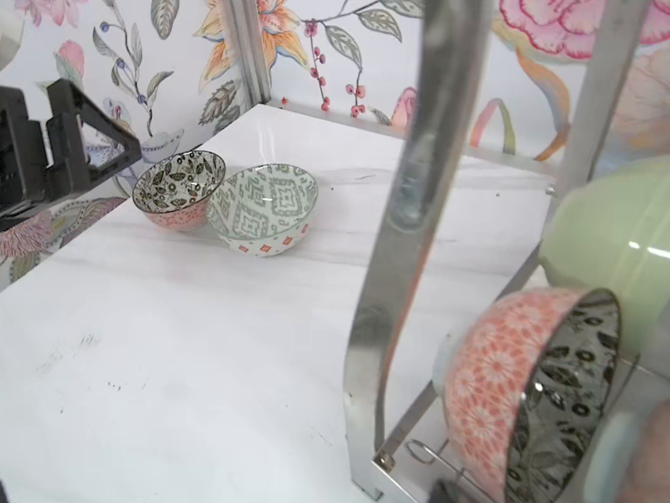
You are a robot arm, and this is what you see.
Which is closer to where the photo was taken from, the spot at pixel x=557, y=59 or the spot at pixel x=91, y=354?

spot at pixel x=91, y=354

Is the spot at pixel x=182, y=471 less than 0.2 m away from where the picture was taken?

No.

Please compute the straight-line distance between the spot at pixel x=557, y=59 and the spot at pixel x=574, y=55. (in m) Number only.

0.014

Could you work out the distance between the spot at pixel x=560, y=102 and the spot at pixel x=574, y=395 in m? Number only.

0.329

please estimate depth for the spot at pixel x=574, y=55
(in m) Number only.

0.497

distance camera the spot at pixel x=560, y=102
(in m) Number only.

0.527

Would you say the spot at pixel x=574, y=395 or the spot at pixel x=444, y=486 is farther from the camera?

spot at pixel x=574, y=395

